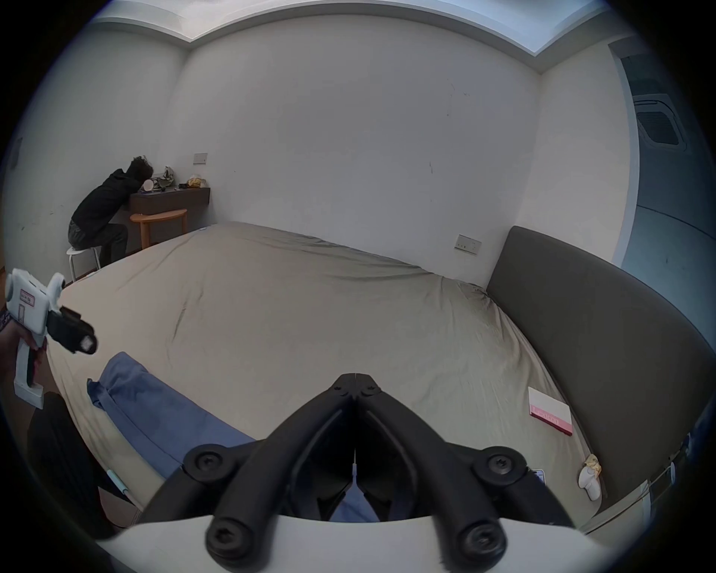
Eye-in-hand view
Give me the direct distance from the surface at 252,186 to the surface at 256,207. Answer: 6.4 in
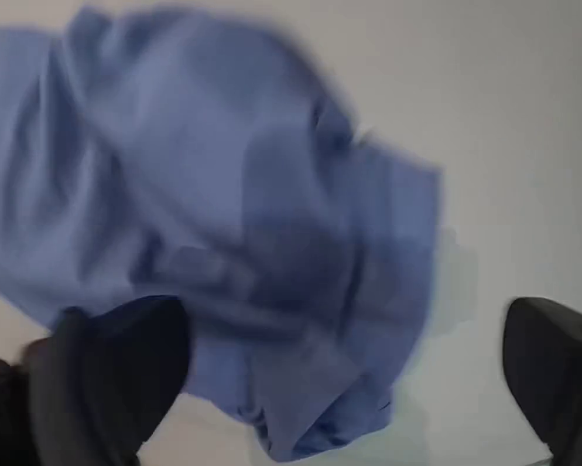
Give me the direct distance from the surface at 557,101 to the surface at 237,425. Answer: 10.8 in
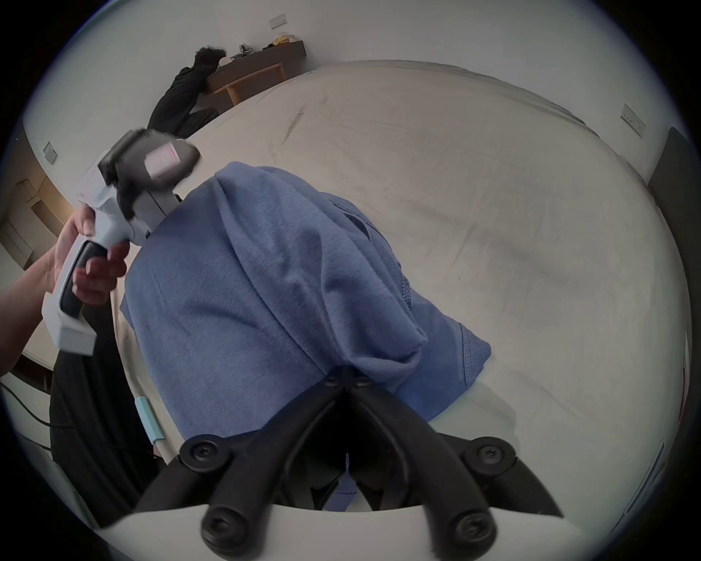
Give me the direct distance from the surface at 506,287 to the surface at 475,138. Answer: 8.8 in
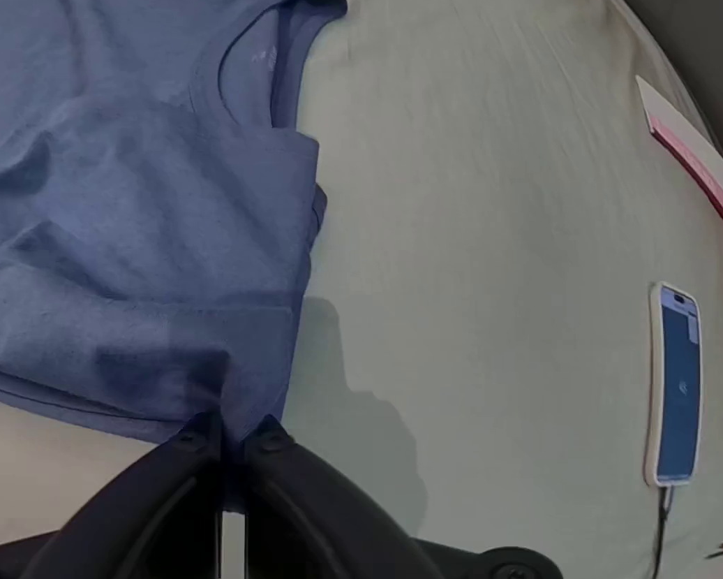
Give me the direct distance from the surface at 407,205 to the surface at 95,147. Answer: 7.1 in
